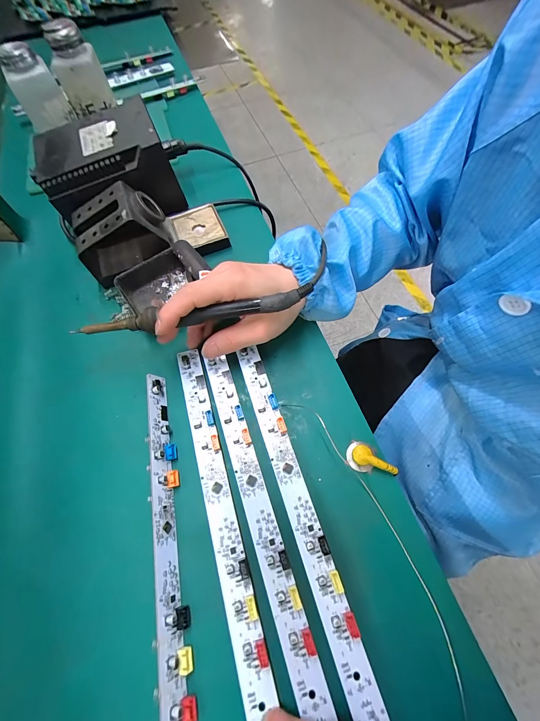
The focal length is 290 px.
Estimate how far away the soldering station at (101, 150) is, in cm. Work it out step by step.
Opposite edges: (35, 182), (157, 134)
Actual size ≈ 16.4 cm
Apparent size = √((157 − 35)² + (182 − 134)²) = 131 px
Distance from the camera = focal length × actual size ÷ apparent size = 290 × 16.4 ÷ 131 = 36.3 cm
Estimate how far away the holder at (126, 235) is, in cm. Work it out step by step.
Opposite edges: (79, 259), (158, 204)
Actual size ≈ 11.0 cm
Apparent size = √((158 − 79)² + (259 − 204)²) = 96 px
Distance from the camera = focal length × actual size ÷ apparent size = 290 × 11.0 ÷ 96 = 33.2 cm
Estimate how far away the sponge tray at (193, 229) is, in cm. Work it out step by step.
Opposite edges: (173, 240), (222, 222)
Actual size ≈ 6.6 cm
Apparent size = √((222 − 173)² + (240 − 222)²) = 52 px
Distance from the camera = focal length × actual size ÷ apparent size = 290 × 6.6 ÷ 52 = 36.8 cm
